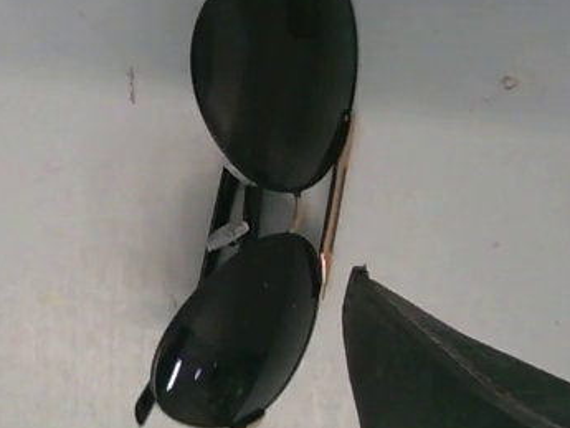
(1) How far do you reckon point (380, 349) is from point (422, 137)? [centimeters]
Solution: 10 cm
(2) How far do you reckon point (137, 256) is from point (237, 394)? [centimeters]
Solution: 5 cm
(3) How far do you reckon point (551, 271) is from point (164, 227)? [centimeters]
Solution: 11 cm
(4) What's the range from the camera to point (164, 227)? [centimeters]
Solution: 22 cm
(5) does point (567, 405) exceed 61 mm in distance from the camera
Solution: yes
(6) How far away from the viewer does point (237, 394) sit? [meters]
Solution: 0.20 m
